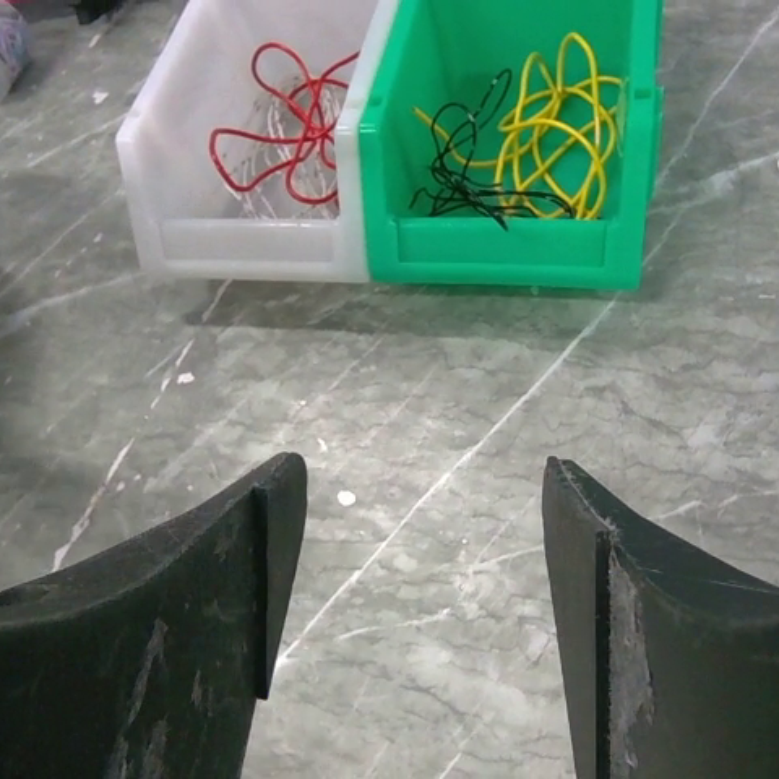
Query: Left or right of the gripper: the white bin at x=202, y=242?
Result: left
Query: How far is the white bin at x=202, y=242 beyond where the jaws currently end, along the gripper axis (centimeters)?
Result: 18.9 cm
